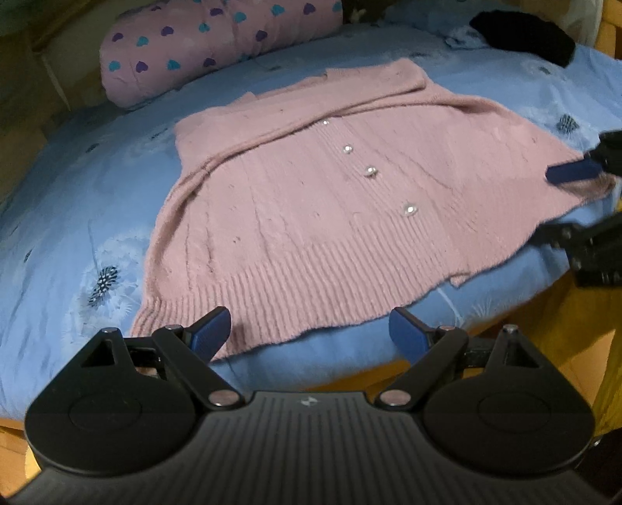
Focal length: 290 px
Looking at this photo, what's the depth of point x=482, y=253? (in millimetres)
174 millimetres
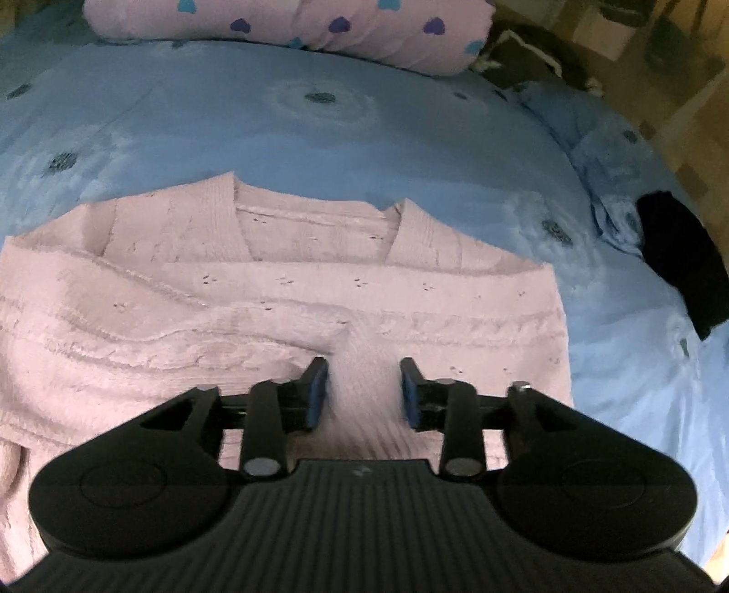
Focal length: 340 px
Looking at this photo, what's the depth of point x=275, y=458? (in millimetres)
62 millimetres
